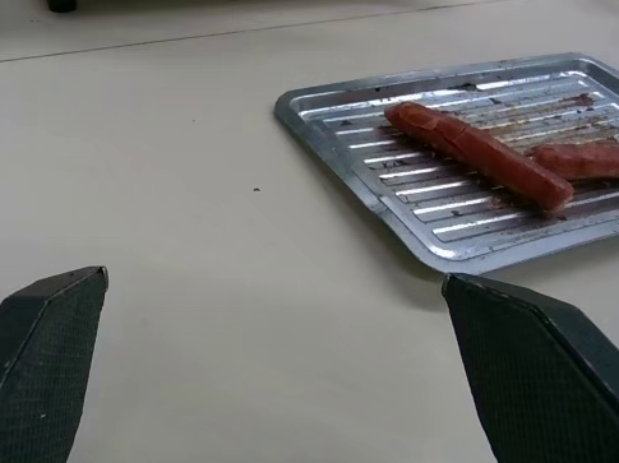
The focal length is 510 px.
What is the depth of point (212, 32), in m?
0.307
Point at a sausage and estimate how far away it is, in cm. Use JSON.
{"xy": [460, 140], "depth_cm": 23.0}
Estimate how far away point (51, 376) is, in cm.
7.3
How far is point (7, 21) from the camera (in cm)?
29.1
